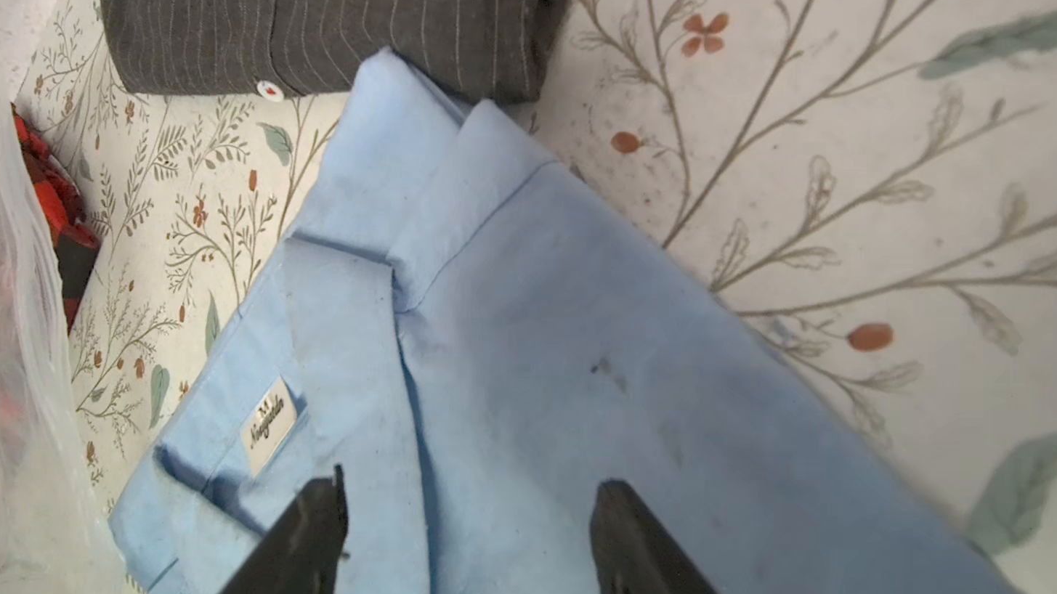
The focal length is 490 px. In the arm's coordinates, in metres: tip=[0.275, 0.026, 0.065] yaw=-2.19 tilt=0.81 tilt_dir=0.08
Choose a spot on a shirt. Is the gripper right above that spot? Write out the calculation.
Shirt: pixel (503, 358)
Spot straight below the gripper: (554, 457)
Offset right in the picture ~ -0.016 m
Offset up in the picture ~ 0.022 m
Picture right, in the arm's axes = (cos(yaw), sin(yaw)) = (cos(-2.19), sin(-2.19)) = (-0.580, -0.814)
Picture up, in the arm's axes = (-sin(yaw), cos(yaw)) = (0.814, -0.580)
Move = offset right * picture right + offset up * picture up = -0.016 * (-0.580, -0.814) + 0.022 * (0.814, -0.580) = (0.027, 0.000) m
New position = tip + move = (0.275, 0.026) + (0.027, 0.000) = (0.302, 0.026) m
Distance to move = sqrt(0.027**2 + 0.000**2) = 0.027 m
Lined up (within 0.02 m)? 0.027 >= 0.02, so no
